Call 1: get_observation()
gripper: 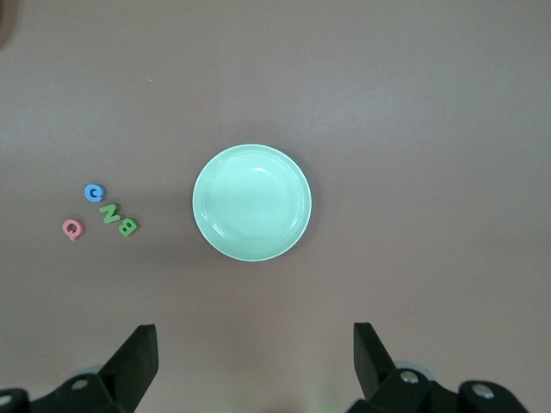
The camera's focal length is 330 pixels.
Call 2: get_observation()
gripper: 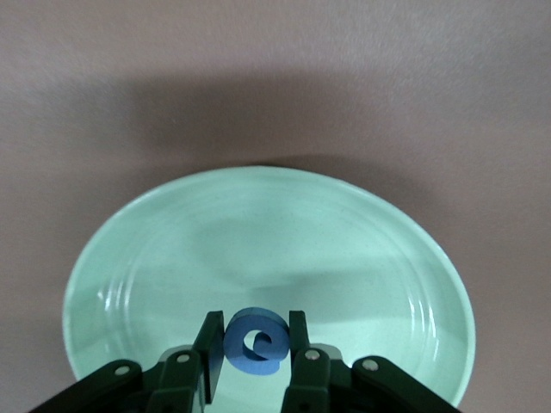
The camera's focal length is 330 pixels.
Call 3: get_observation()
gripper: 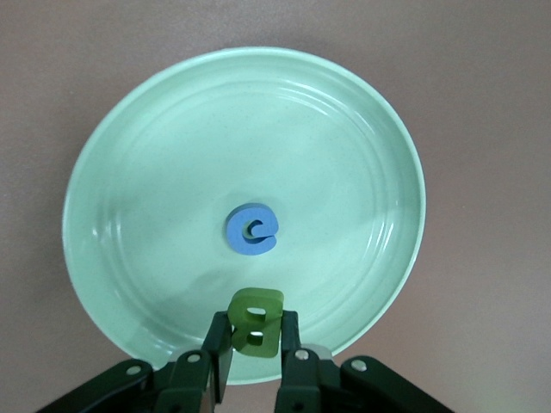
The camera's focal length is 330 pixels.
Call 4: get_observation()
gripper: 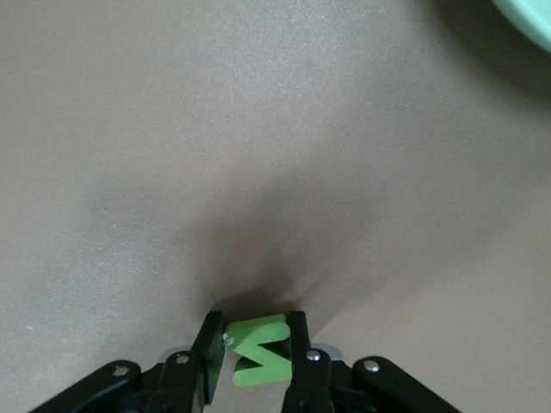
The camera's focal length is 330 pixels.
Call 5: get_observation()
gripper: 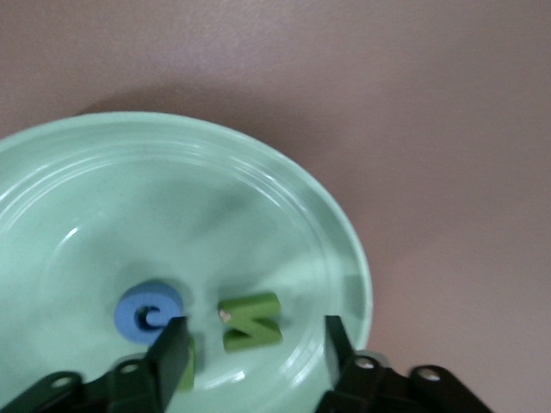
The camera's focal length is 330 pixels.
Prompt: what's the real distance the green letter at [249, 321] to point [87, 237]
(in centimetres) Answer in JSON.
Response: {"value_cm": 9}

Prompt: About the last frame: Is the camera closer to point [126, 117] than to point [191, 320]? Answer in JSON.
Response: {"value": true}

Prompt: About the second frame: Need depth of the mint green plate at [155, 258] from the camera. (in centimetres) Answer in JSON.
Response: {"value_cm": 16}

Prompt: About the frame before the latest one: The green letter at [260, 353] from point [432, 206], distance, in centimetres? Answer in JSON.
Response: {"value_cm": 10}

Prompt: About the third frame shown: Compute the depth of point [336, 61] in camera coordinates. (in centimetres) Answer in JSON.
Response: {"value_cm": 18}

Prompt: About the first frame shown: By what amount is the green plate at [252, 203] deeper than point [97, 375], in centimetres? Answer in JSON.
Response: {"value_cm": 46}

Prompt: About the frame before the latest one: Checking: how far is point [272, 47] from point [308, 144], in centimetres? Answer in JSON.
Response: {"value_cm": 4}

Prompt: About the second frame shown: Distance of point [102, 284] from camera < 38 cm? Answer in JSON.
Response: {"value": true}

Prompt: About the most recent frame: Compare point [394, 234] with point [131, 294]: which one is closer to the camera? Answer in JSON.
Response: {"value": "point [131, 294]"}

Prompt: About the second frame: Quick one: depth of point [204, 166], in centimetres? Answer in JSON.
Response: {"value_cm": 16}

